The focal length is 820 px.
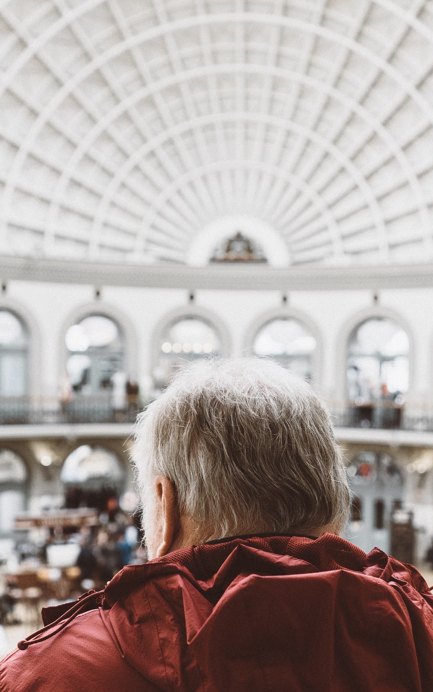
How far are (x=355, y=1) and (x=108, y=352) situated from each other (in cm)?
1401

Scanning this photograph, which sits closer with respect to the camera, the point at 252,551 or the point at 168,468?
the point at 252,551

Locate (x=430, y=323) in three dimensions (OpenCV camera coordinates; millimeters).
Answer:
(7241, -711, 27708)

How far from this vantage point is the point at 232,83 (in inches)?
1183

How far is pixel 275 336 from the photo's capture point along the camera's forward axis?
30.3 metres

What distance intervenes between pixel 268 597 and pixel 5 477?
89.2 ft

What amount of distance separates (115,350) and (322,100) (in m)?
11.4

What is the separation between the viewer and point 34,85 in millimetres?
27432

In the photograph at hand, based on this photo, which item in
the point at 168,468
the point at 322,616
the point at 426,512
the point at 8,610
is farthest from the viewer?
the point at 426,512

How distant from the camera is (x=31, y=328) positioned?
28211 mm

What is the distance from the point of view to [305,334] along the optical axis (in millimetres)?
29970

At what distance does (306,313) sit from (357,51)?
28.7ft

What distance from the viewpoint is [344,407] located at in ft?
93.1

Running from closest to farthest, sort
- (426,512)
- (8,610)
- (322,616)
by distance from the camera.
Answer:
1. (322,616)
2. (8,610)
3. (426,512)

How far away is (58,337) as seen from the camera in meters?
28.6

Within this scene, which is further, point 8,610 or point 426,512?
point 426,512

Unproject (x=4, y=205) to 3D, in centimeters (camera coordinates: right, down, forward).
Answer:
(-699, -458, 2775)

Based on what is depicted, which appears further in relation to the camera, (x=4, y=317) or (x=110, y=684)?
(x=4, y=317)

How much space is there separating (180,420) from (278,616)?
58 centimetres

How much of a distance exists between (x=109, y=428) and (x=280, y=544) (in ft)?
86.5

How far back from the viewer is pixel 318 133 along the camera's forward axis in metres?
30.4

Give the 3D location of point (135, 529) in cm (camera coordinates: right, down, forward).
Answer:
(-171, 392, 1712)

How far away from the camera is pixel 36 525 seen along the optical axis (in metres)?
22.0
